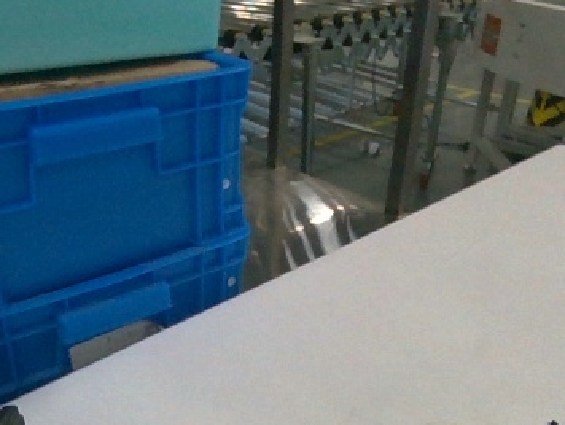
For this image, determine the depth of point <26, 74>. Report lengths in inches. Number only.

21.6

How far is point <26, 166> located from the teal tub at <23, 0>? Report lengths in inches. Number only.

5.4

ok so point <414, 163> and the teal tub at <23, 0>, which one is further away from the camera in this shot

point <414, 163>

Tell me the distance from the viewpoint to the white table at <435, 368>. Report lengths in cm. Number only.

52.3

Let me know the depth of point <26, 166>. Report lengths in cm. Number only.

46.7

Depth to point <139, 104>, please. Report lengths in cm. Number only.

51.2

